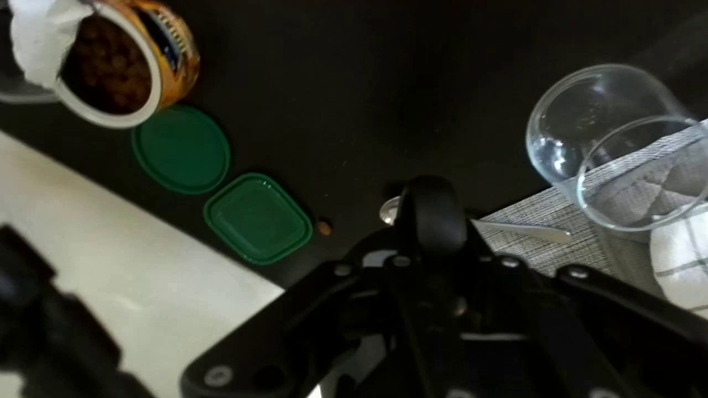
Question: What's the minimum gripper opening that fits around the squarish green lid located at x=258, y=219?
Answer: 0.093 metres

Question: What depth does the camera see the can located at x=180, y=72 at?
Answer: 0.294 metres

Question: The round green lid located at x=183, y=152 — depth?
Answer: 0.368 metres

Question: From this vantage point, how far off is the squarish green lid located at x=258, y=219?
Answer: 0.395 metres

